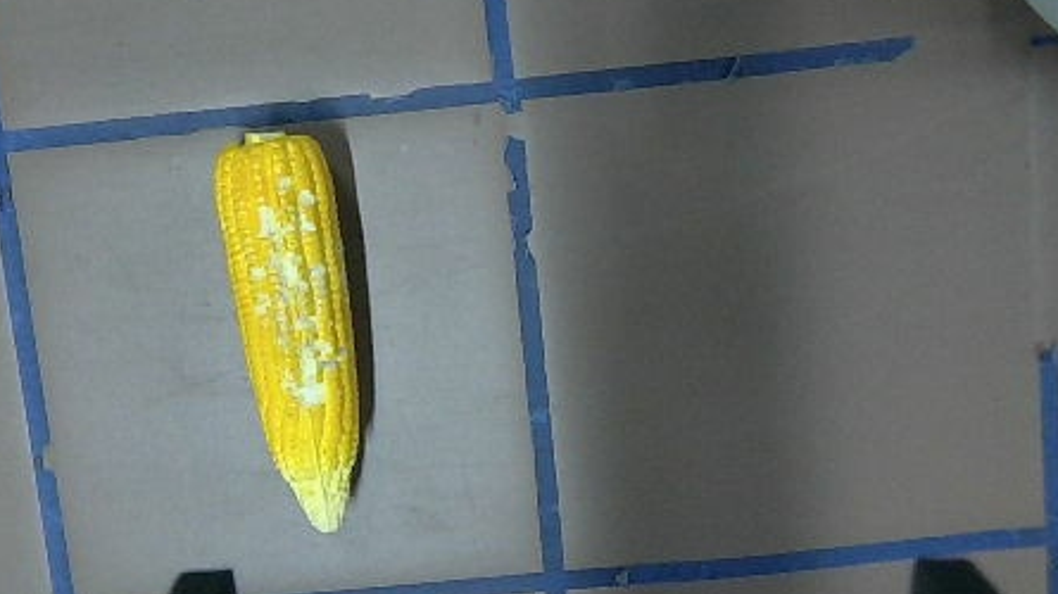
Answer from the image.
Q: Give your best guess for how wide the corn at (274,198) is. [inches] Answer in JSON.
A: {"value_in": 1.8}
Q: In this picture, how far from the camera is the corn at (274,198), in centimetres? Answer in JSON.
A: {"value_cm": 46.3}
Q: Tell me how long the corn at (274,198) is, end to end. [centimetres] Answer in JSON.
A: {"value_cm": 18.5}
